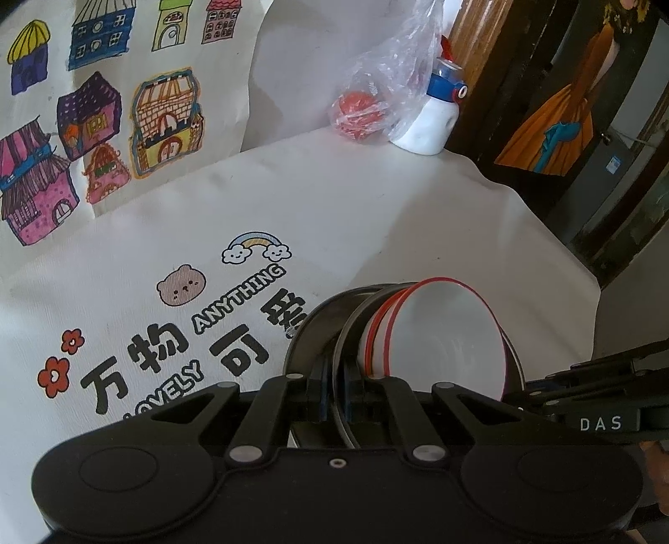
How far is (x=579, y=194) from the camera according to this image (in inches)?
50.37

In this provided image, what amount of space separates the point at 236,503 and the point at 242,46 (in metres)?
0.357

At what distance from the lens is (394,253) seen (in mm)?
301

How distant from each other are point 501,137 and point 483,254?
56.8cm

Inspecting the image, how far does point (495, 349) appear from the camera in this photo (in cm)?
16.2

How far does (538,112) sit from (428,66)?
58.4cm

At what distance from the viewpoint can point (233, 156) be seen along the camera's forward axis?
0.335 m

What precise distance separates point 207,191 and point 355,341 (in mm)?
236

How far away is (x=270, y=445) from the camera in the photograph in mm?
62

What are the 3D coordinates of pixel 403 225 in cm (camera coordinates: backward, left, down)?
(-33.2, -7.2, -6.9)

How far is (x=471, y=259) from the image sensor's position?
1.074 ft

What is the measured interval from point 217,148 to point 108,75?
16.4cm

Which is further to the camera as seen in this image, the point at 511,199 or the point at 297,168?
the point at 511,199

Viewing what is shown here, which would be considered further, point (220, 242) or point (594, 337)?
point (594, 337)

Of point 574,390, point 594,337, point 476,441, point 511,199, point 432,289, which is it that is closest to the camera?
point 476,441

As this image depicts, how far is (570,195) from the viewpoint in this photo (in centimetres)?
121.7

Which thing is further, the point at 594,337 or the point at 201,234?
the point at 594,337

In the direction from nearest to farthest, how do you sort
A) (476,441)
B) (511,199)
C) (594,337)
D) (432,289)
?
1. (476,441)
2. (432,289)
3. (594,337)
4. (511,199)

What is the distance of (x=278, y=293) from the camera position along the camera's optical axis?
0.794 ft

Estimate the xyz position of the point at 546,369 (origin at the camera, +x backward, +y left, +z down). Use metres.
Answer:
(-0.257, -0.211, 0.082)

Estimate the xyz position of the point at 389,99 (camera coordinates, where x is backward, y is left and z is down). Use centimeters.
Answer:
(-36.2, -7.0, -25.4)

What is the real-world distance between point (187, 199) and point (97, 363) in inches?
7.07

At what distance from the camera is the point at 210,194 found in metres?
0.290
